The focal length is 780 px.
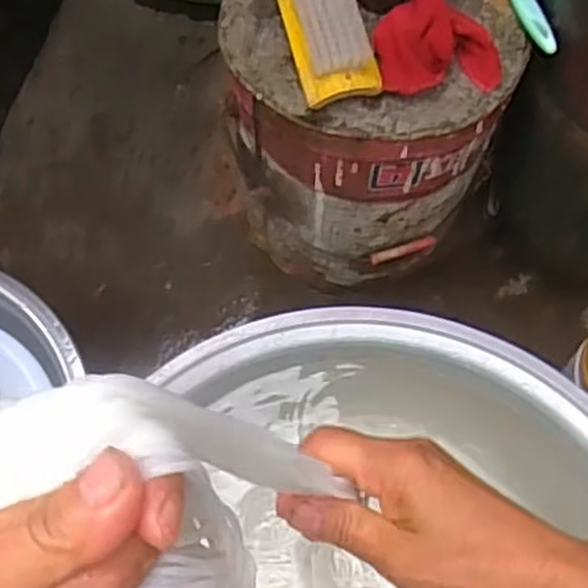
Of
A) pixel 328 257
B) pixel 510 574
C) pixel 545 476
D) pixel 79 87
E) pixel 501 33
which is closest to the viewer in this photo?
pixel 510 574

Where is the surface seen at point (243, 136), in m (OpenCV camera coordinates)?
(-0.047, -0.146, 0.734)

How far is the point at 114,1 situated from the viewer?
1.050 meters

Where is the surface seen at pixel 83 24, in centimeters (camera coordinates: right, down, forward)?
(-27.7, -35.5, 103.5)

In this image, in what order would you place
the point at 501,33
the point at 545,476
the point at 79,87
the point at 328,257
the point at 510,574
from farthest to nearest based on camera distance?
1. the point at 79,87
2. the point at 328,257
3. the point at 545,476
4. the point at 501,33
5. the point at 510,574

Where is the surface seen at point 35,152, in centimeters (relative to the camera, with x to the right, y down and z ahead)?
(-32.5, -17.7, 97.3)

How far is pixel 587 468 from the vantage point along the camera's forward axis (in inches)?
27.70

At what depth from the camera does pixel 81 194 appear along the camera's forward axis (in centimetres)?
96.1

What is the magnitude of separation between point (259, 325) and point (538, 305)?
0.350 metres

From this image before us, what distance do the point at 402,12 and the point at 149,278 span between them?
431 millimetres

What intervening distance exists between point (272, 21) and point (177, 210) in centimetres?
33.9

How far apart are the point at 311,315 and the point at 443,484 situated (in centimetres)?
43.0

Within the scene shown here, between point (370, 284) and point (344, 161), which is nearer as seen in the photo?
point (344, 161)

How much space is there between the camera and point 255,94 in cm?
66.0

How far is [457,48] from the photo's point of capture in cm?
64.9

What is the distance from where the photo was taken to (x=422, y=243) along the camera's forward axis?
0.818 metres

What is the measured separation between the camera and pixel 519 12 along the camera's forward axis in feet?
2.190

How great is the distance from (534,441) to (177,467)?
1.955 feet

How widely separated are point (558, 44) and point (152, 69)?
0.545 meters

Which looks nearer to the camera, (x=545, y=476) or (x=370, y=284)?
(x=545, y=476)

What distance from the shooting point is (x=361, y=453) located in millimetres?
337

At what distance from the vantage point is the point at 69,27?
103.5 centimetres

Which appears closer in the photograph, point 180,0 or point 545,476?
point 545,476
